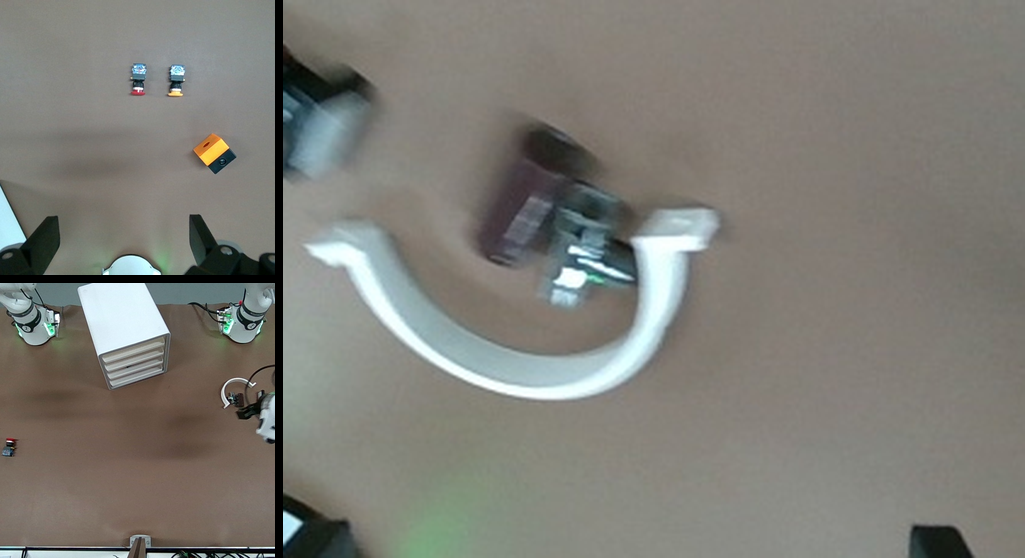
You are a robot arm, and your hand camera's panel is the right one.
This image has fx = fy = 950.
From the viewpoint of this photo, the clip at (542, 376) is 47.3cm away.
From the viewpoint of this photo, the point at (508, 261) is 42.5cm away.
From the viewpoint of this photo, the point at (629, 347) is 43.8cm away.
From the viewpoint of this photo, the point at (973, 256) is 37.9cm away.
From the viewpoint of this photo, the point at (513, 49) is 39.1cm away.
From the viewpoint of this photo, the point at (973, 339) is 40.1cm away.
